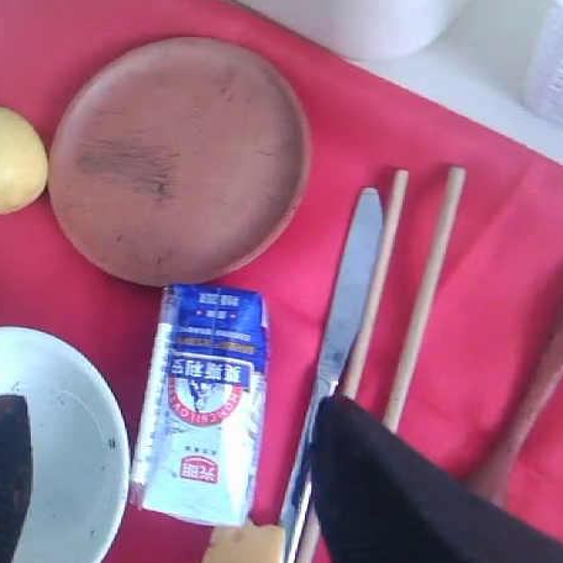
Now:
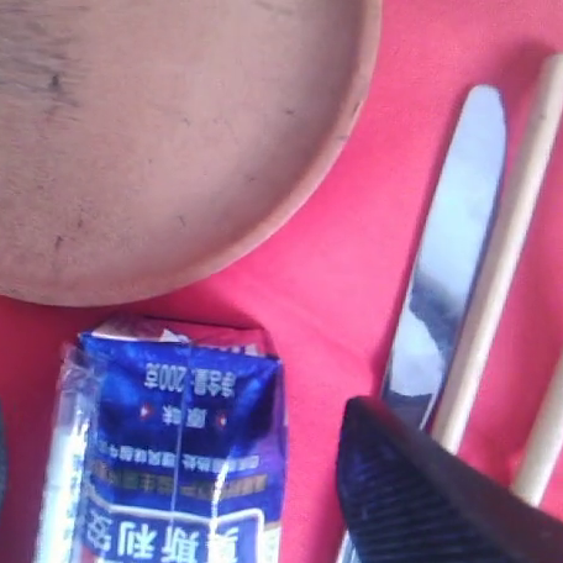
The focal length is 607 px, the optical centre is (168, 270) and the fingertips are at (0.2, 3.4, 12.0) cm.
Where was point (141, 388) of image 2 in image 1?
[197, 302]
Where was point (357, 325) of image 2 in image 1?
[310, 303]
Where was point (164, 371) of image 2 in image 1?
[208, 295]
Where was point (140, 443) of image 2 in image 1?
[196, 325]
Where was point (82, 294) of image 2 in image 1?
[171, 280]
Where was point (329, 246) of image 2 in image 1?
[295, 265]
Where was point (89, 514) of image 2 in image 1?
[172, 361]
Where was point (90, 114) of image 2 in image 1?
[177, 201]
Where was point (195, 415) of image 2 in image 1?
[221, 313]
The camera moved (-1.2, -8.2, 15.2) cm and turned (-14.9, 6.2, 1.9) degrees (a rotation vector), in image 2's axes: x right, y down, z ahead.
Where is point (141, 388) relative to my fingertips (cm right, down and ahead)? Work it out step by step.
Same point in image 1: (197, 302)
Lens distortion: small
Without the rotation = (197, 302) rotated by (14.9, -6.2, -1.9) degrees = (129, 142)
Shift in y = 142 - 388 = -246 px
Pixels from centre = 142 - 270 = -128 px
Depth = (focal length × move down - pixels from centre × move ahead) / shift = (607 × (-8.2) - (-128) × 15.2) / (-246) = (-4977.4 - (-1945.6)) / (-246) = -3031.8 / (-246) = 12.3 cm
Right of the camera = (x - centre x) × depth / focal length = (141 - 168) × 12.3 / 607 = -0.5 cm
Down from the camera = (y - centre y) × depth / focal length = (388 - 270) × 12.3 / 607 = 2.4 cm
Offset = (right, down, depth) - fingertips = (-0.5, 2.4, 12.3) - (0.2, 3.4, 12.0) = (-0.7, -1.0, 0.3) cm
Between the fingers? maybe
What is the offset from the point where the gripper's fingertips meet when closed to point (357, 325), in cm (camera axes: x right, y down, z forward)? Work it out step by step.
Same point in image 1: (310, 303)
Lens distortion: small
Without the rotation = (310, 303) rotated by (14.9, -6.2, -1.9) degrees = (242, 140)
Shift in y = 140 - 325 = -185 px
Pixels from centre = 140 - 270 = -130 px
Depth = (focal length × move down - pixels from centre × move ahead) / shift = (607 × (-8.2) - (-130) × 15.2) / (-185) = (-4977.4 - (-1976)) / (-185) = -3001.4 / (-185) = 16.2 cm
Right of the camera = (x - centre x) × depth / focal length = (357 - 168) × 16.2 / 607 = 5.0 cm
Down from the camera = (y - centre y) × depth / focal length = (325 - 270) × 16.2 / 607 = 1.5 cm
Offset = (right, down, depth) - fingertips = (5.0, 1.5, 16.2) - (0.2, 3.4, 12.0) = (4.8, -1.9, 4.2) cm
Between the fingers? no
